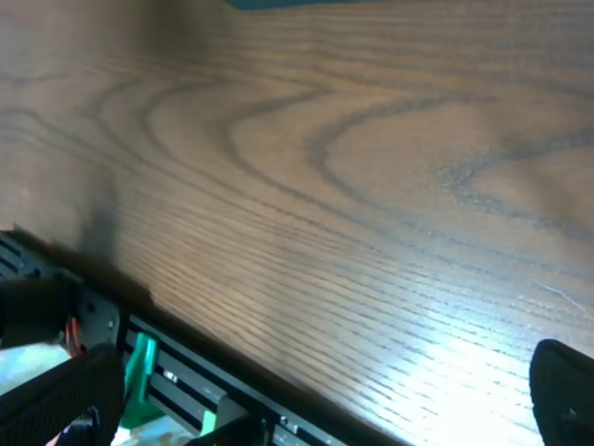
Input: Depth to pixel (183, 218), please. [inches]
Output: 14.3 in
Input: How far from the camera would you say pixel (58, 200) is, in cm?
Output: 49.6 cm
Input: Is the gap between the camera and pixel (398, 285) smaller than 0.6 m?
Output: yes
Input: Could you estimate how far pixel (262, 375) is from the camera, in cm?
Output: 30.5 cm
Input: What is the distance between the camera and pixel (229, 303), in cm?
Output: 32.7 cm
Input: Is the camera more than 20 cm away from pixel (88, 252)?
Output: yes
